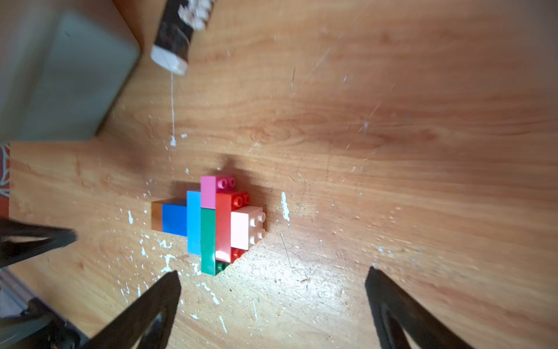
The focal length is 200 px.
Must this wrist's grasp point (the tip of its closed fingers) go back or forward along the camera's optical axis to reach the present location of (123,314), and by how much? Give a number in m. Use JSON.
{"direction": "back", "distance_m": 0.026}

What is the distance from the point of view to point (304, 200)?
195mm

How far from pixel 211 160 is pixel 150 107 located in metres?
0.132

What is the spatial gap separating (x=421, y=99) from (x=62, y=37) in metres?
0.355

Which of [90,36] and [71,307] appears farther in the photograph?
[71,307]

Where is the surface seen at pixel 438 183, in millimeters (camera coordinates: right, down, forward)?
(129, 10, 153)

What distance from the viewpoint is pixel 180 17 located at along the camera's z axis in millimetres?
235

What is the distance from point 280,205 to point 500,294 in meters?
0.174

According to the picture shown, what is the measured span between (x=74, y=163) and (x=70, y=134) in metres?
0.105

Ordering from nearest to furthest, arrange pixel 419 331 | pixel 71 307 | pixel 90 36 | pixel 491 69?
pixel 419 331
pixel 491 69
pixel 90 36
pixel 71 307

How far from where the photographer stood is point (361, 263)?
17.5cm

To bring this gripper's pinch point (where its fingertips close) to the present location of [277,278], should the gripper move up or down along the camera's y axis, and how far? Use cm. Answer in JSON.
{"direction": "down", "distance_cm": 5.7}

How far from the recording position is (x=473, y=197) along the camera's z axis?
0.145 m

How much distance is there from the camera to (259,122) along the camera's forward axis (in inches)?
8.42

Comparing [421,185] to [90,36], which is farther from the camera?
[90,36]

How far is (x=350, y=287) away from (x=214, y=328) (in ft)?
0.579

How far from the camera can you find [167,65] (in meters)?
0.246

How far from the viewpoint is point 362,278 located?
175 mm

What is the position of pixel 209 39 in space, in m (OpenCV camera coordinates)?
(-0.078, -0.149, 0.239)

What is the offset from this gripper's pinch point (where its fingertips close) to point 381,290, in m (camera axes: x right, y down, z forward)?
(0.047, -0.001, -0.009)

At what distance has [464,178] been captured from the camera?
0.482ft

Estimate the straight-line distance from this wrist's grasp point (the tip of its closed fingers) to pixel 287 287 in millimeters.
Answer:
126

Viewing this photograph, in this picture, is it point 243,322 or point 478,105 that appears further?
point 243,322

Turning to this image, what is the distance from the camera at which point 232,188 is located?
0.220 meters

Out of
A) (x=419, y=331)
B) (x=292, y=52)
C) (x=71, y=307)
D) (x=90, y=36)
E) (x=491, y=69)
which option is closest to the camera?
(x=419, y=331)

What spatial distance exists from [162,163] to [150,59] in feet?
0.462

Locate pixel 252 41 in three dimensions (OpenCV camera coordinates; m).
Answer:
(-0.023, -0.133, 0.216)
